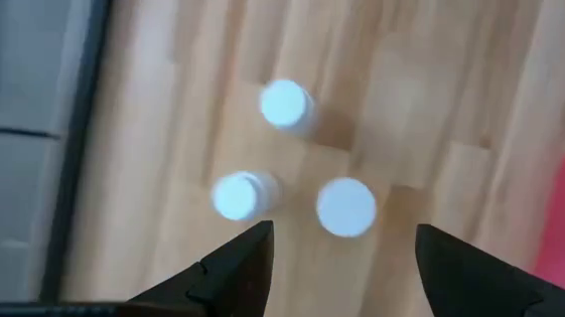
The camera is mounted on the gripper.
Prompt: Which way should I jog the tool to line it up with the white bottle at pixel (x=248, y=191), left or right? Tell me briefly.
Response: I'm going with left.

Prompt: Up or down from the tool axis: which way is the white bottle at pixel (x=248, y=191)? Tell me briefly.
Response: Go down.

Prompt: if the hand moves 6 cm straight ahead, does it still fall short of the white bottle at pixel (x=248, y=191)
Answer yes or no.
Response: Yes

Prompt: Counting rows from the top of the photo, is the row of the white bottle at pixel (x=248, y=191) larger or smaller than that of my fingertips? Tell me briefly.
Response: The row number is smaller for the white bottle at pixel (x=248, y=191).

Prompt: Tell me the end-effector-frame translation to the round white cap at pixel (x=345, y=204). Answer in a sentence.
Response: Go 0.8 cm to the right, 4.4 cm down and 13.2 cm forward.

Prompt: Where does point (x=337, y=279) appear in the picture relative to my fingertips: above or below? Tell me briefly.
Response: In the picture, point (x=337, y=279) is below the fingertips.

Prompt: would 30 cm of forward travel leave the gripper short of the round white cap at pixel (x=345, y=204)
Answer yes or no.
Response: No

